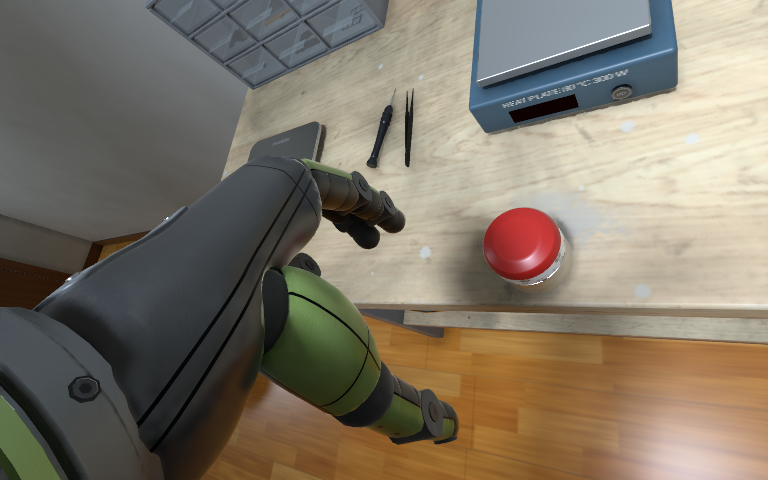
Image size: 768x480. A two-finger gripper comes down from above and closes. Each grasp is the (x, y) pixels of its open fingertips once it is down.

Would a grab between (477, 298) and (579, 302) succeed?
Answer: No

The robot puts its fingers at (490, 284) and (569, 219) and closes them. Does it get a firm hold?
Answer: Yes

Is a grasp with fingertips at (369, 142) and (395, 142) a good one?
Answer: Yes

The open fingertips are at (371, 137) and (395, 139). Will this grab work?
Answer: Yes

